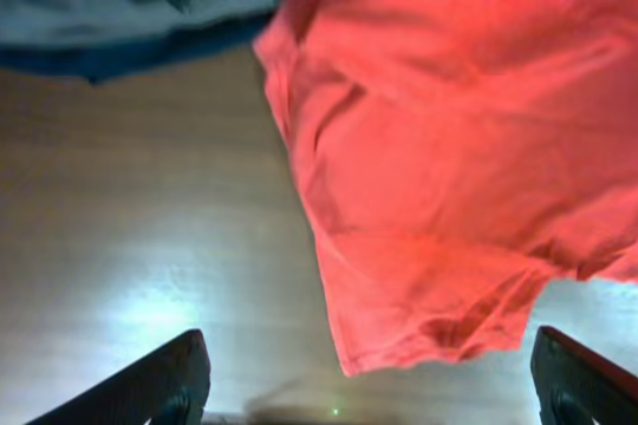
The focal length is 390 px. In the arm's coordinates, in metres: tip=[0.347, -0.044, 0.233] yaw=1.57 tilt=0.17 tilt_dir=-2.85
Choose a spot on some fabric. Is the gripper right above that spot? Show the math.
Fabric: pixel (515, 131)
Going straight down, the gripper lands at: (386, 171)
Offset right in the image ≈ 0.104 m
Offset up in the image ≈ 0.035 m
Image right, in the arm's axes = (cos(yaw), sin(yaw)) = (cos(1.57), sin(1.57)) = (0.001, 1.000)
Image up, in the arm's axes = (-sin(yaw), cos(yaw)) = (-1.000, 0.001)
Move = offset right × image right + offset up × image up = 0.104 × (0.001, 1.000) + 0.035 × (-1.000, 0.001) = (-0.035, 0.104) m
Goal = tip + move = (0.347, -0.044) + (-0.035, 0.104) = (0.312, 0.060) m
Distance to move = √((-0.035)² + 0.104²) = 0.110 m
Lined up (within 0.02 m)? 0.110 ≥ 0.02, so no
